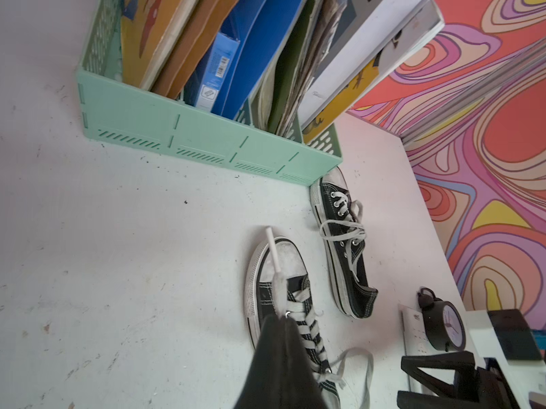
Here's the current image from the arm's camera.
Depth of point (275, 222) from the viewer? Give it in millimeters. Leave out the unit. 353
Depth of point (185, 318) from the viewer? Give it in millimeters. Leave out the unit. 246
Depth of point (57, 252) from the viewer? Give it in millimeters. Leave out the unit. 212
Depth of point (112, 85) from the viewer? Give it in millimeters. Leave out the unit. 202
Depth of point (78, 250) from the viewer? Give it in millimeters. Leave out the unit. 221
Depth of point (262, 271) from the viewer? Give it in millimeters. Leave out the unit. 279
